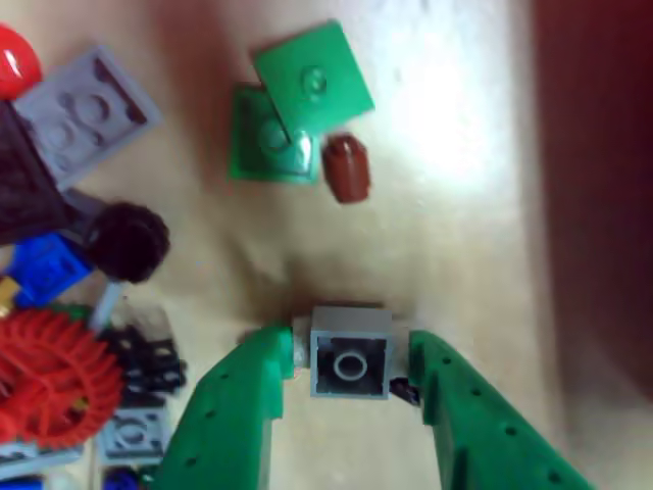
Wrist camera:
After rotating this photo by 180 degrees, is the small grey Lego brick at pixel [89, 107] to the right or left of the small grey square Lego at pixel [352, 342]?
a: left b: right
b
If you removed whichever of the small grey Lego brick at pixel [89, 107] or the small grey square Lego at pixel [352, 342] is further right in the image, which would remain?
a: the small grey square Lego b: the small grey Lego brick
b
